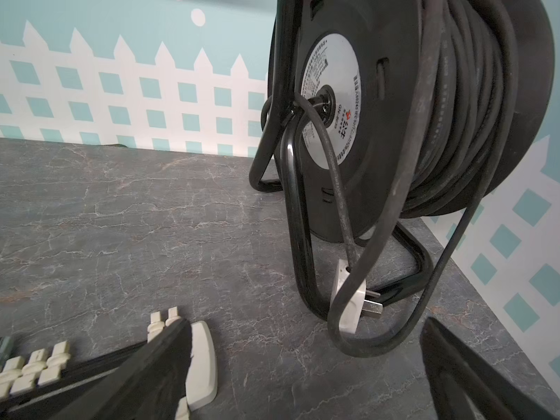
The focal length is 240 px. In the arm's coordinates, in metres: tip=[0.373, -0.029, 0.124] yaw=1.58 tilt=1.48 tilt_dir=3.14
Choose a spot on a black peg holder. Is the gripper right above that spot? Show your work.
Black peg holder: at (70, 375)
Going straight down, the gripper lands: below the image
Offset right in the image ≈ -0.143 m
Offset up in the image ≈ 0.019 m
Image right, in the arm's axes = (cos(yaw), sin(yaw)) = (cos(1.58), sin(1.58)) = (-0.009, 1.000)
Image up, in the arm's axes = (-sin(yaw), cos(yaw)) = (-1.000, -0.009)
Move = offset right × image right + offset up × image up = -0.143 × (-0.009, 1.000) + 0.019 × (-1.000, -0.009) = (-0.018, -0.143) m
New position = tip + move = (0.373, -0.029) + (-0.018, -0.143) = (0.355, -0.172) m
Distance to move = √((-0.018)² + (-0.143)²) = 0.144 m
Lined up (within 0.02 m)? 0.144 ≥ 0.02, so no
